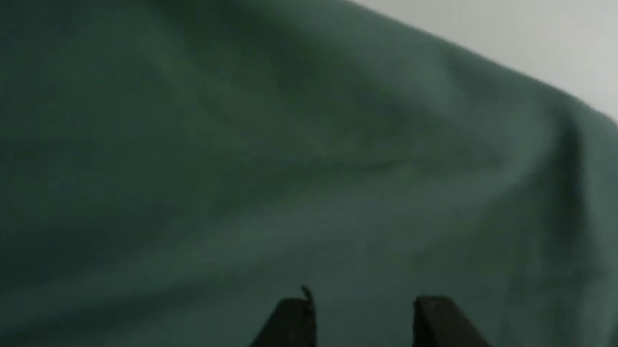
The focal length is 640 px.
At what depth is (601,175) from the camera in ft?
0.764

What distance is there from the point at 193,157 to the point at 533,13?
0.440 ft

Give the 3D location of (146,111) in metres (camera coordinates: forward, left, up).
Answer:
(0.233, 0.057, 0.022)

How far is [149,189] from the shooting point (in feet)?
0.779

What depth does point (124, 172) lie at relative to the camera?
235 mm

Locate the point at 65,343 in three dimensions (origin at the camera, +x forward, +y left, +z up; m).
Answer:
(0.255, 0.094, -0.065)

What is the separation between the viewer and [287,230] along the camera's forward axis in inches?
9.66

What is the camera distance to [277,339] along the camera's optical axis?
0.320 feet

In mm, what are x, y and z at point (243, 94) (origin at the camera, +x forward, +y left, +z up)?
(235, 23, 29)

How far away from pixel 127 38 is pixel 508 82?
13.6 cm

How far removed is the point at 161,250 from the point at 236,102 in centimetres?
6.2

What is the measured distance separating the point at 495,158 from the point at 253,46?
97mm

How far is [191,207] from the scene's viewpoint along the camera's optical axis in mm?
240

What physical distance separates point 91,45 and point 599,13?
0.591 ft

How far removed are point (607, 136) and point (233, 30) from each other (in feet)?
0.462

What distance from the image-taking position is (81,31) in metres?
0.228

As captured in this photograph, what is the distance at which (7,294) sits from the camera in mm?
245

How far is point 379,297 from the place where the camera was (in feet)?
0.823
